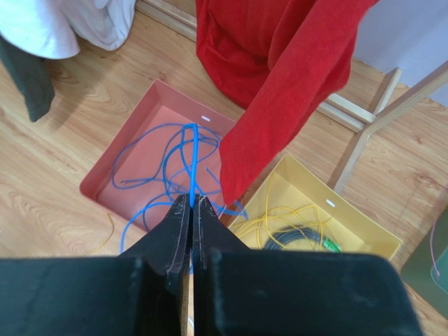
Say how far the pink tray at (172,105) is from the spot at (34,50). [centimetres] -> roughly 23 cm
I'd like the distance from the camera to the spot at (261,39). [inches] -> roughly 14 in
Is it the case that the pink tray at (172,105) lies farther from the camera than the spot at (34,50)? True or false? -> true
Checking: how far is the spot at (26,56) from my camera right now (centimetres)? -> roughly 35 cm
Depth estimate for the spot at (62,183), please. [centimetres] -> roughly 43 cm
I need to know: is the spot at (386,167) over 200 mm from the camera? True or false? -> true
